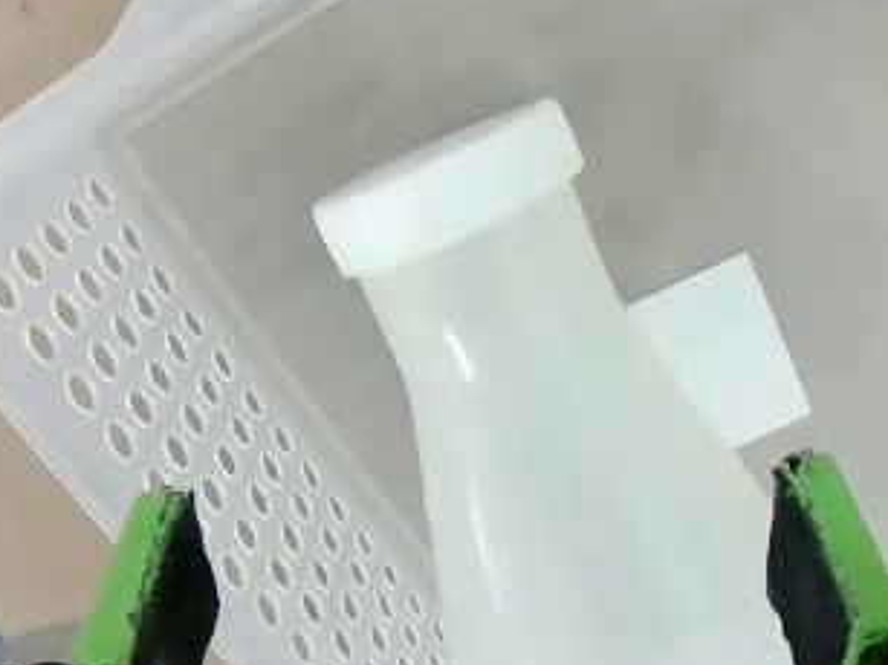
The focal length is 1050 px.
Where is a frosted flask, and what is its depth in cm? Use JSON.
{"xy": [620, 660], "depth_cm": 18.5}
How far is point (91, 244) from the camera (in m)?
0.205
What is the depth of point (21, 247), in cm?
18.5
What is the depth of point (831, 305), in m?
0.239
